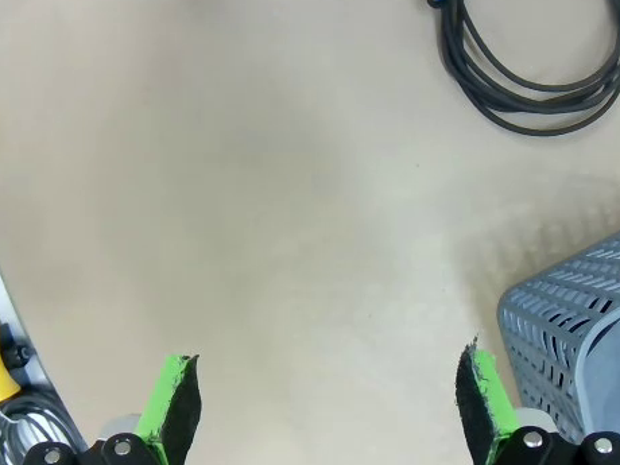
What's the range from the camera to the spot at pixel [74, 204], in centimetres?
30.2 centimetres
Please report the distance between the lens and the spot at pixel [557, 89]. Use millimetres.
281 millimetres
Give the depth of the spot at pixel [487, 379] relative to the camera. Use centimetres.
11.1 centimetres
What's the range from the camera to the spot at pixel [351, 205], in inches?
11.9 inches
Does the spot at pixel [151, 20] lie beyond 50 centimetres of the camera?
no
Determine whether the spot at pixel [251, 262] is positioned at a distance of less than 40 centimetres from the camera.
yes
